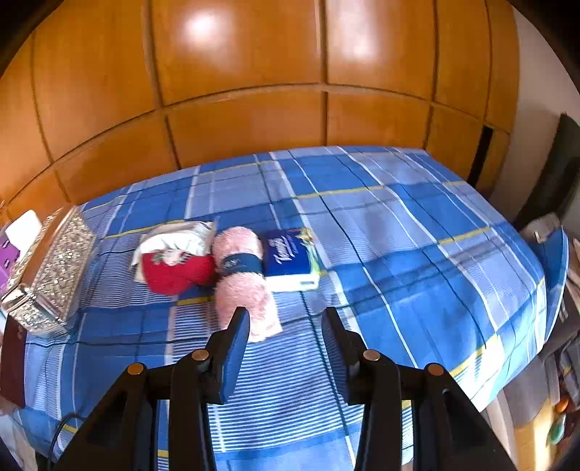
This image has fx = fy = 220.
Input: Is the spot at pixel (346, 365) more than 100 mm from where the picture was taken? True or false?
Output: false
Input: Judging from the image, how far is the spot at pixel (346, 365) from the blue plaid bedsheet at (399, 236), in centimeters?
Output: Just about 25.3 cm.
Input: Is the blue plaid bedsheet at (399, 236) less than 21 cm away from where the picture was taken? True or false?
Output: false
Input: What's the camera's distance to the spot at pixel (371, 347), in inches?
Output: About 6.8 in.
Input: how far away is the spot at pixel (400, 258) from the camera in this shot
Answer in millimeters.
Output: Looks like 247 mm.
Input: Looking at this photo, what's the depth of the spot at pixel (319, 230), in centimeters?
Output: Roughly 29.0 cm from the viewpoint.
